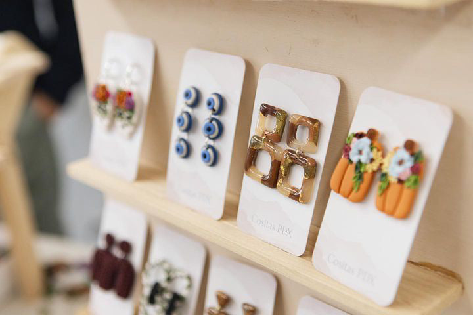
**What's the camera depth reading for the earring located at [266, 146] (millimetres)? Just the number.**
495

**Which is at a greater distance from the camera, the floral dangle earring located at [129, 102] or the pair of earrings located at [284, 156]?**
floral dangle earring

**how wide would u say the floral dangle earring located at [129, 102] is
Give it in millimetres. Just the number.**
22

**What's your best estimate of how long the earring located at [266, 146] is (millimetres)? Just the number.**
50

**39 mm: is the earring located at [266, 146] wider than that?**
No

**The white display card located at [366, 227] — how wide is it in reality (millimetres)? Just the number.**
54

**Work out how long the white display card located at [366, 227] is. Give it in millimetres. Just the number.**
118

